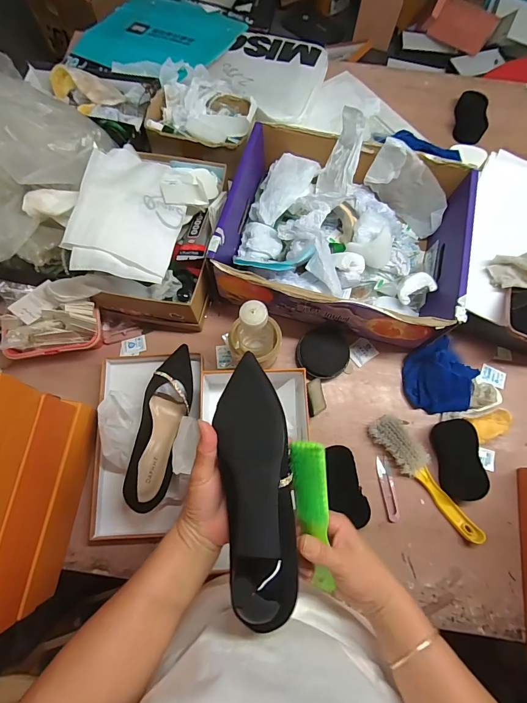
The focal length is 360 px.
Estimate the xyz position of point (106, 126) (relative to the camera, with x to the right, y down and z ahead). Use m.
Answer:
(-0.302, -0.432, 0.687)

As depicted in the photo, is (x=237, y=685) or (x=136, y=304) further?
(x=136, y=304)

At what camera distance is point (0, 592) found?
0.425m

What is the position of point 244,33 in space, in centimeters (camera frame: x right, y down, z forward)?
(-4.6, -78.4, 88.3)

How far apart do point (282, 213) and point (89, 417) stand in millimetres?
501

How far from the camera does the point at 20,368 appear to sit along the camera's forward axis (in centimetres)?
67.1

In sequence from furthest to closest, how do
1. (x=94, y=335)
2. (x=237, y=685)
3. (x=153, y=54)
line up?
(x=153, y=54) → (x=94, y=335) → (x=237, y=685)

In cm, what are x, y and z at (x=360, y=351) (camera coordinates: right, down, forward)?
(18.2, -0.1, 67.2)

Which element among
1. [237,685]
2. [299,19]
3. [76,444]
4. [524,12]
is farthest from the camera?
[299,19]

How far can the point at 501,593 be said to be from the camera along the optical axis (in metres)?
0.554

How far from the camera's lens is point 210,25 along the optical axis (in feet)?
2.930

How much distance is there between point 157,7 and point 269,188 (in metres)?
0.696

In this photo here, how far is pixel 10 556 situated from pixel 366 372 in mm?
589

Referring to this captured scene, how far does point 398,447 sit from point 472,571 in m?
0.218

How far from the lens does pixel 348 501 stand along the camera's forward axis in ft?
1.881

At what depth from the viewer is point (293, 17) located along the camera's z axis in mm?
1914

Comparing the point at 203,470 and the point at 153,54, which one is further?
the point at 153,54

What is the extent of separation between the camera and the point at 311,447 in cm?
34.2

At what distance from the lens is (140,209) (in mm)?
571

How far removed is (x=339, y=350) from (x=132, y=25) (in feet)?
3.197

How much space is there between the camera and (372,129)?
24.73 inches

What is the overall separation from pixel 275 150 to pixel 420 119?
0.416 meters

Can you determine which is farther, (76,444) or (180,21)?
(180,21)
